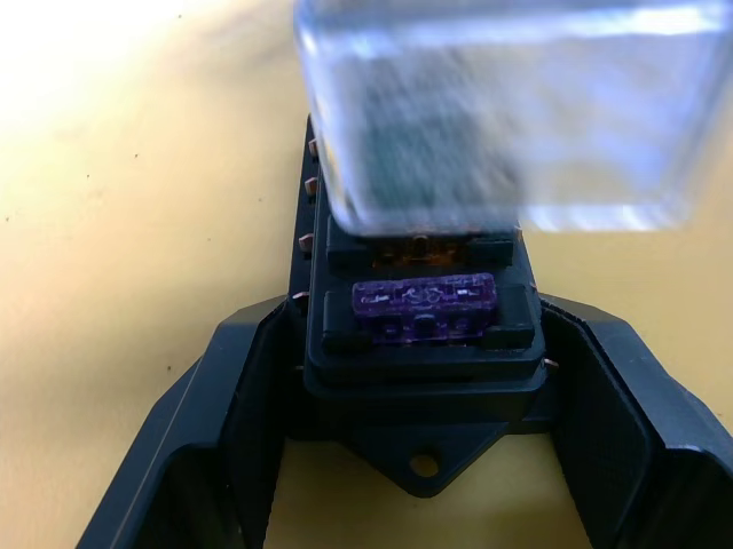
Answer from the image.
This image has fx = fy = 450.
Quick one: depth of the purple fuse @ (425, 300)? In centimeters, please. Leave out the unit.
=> 6.7
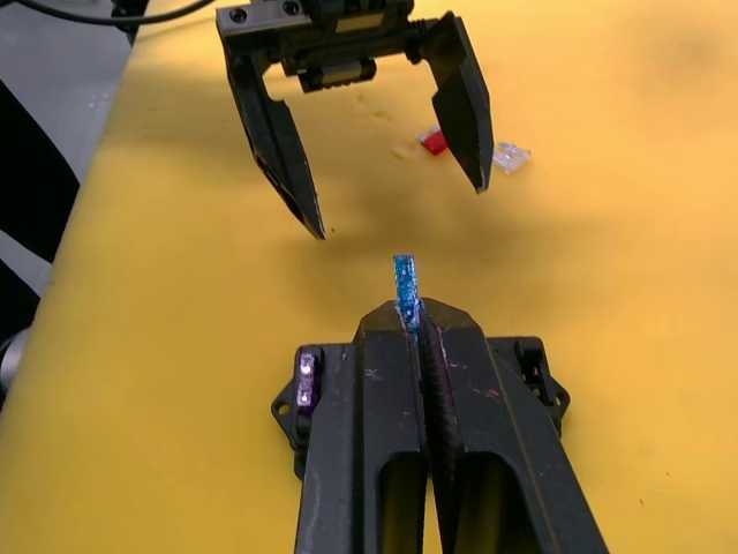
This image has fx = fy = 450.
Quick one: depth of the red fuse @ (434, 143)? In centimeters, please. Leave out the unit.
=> 25.7
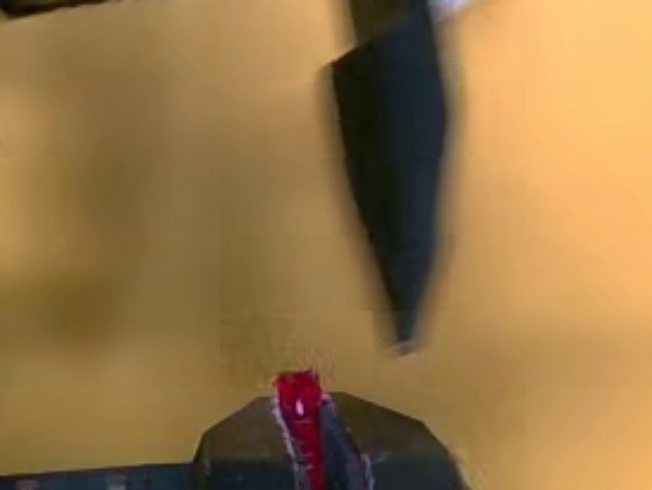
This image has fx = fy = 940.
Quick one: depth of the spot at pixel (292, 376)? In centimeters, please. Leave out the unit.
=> 10.7
